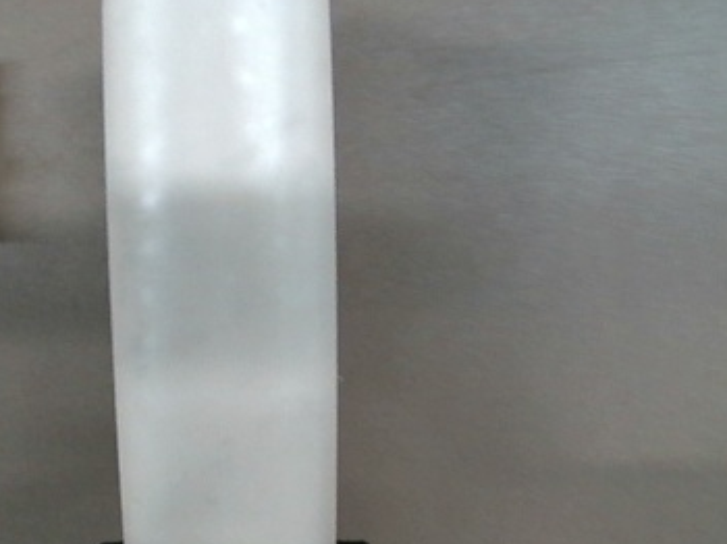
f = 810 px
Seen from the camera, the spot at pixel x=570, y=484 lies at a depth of twenty-two centimetres.
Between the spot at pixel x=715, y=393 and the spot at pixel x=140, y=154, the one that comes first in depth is the spot at pixel x=140, y=154.
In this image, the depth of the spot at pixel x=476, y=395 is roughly twenty-two centimetres.
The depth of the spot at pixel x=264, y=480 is fourteen centimetres.
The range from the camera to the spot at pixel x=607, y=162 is twenty-one centimetres.
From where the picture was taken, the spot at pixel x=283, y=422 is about fourteen centimetres away.
